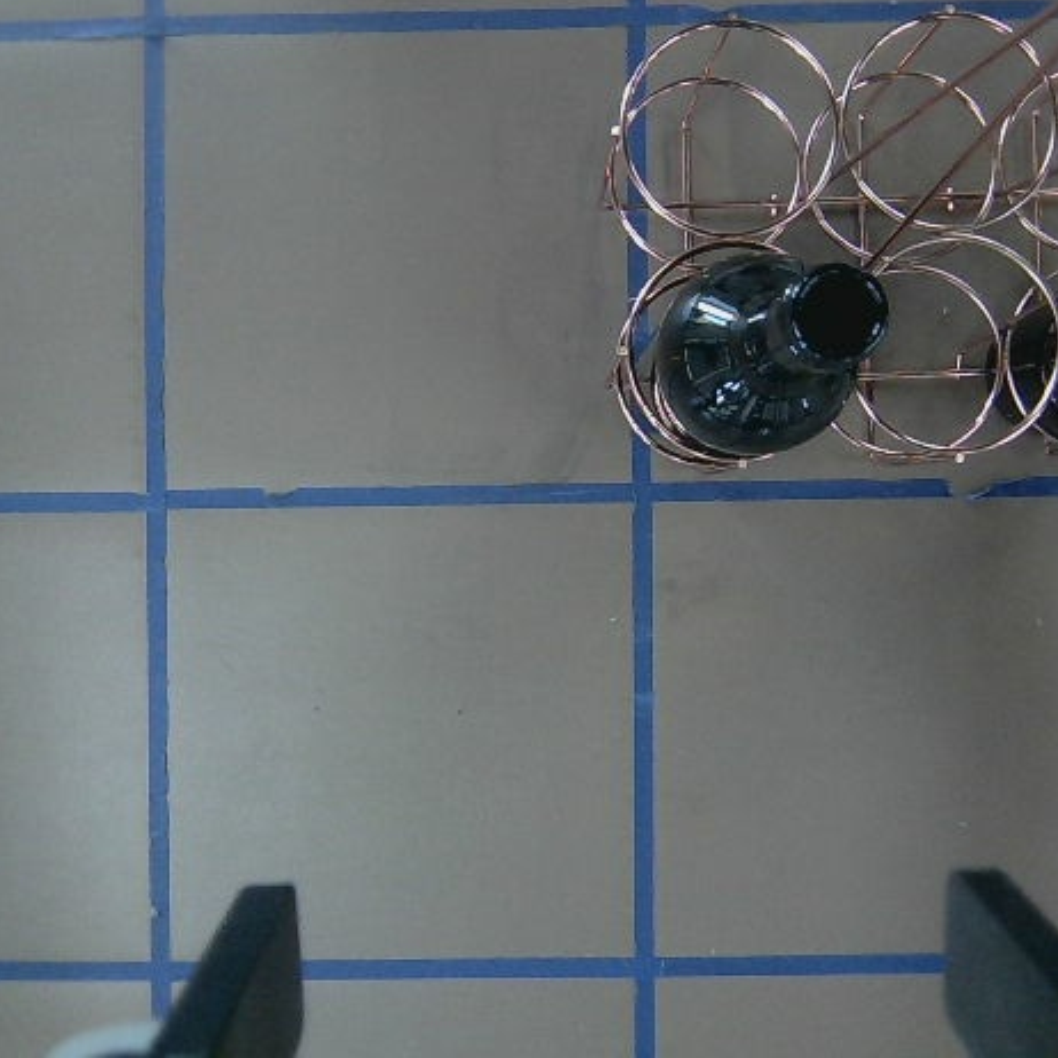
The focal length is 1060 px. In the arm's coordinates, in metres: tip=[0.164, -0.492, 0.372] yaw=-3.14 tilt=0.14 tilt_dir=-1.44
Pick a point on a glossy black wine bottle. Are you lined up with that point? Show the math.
Glossy black wine bottle: pixel (818, 314)
Going straight down, the gripper lands at: (577, 658)
Offset right in the image: about 0.061 m
Offset up in the image: about 0.115 m
Image right, in the arm's axes = (cos(yaw), sin(yaw)) = (cos(-3.14), sin(-3.14)) = (-1.000, -0.002)
Image up, in the arm's axes = (-sin(yaw), cos(yaw)) = (0.002, -1.000)
Move = offset right * image right + offset up * image up = 0.061 * (-1.000, -0.002) + 0.115 * (0.002, -1.000) = (-0.061, -0.115) m
Goal = tip + move = (0.164, -0.492) + (-0.061, -0.115) = (0.103, -0.607) m
Length of the move = sqrt((-0.061)^2 + (-0.115)^2) = 0.130 m
Lined up (within 0.02 m)? 0.130 >= 0.02, so no
